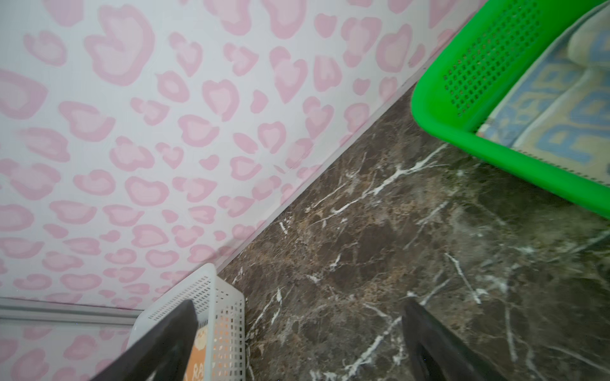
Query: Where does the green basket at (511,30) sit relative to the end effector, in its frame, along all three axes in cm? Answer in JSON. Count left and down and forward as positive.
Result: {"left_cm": -26.7, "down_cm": -13.4, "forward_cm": 25.1}
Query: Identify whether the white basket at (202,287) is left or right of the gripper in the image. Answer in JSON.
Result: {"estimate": "left"}
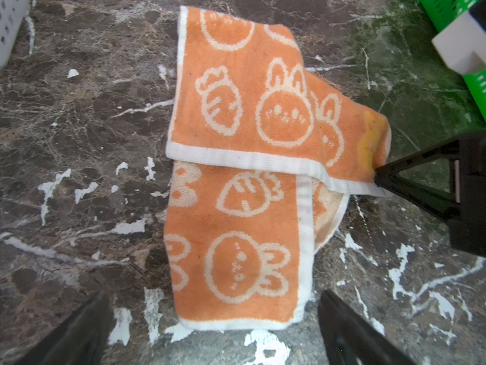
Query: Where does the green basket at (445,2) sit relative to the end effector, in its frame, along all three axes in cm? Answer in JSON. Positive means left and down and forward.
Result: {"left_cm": -28.8, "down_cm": -15.0, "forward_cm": 25.9}
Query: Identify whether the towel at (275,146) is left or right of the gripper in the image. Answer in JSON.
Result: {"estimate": "right"}
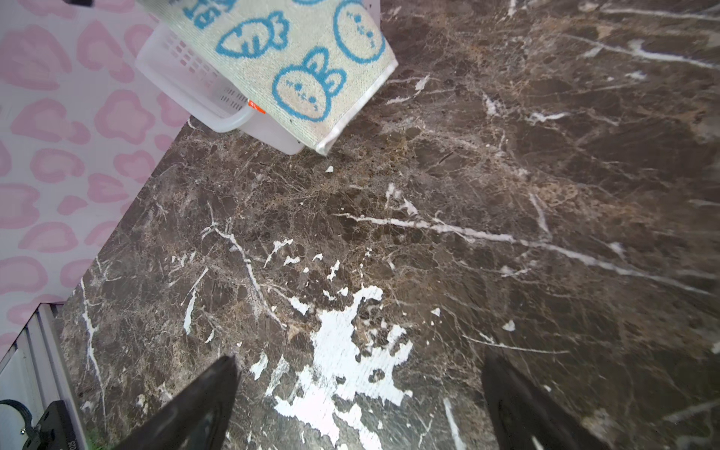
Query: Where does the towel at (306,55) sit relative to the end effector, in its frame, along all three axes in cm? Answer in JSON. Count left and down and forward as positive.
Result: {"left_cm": 4.6, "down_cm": -11.5, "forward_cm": 21.9}
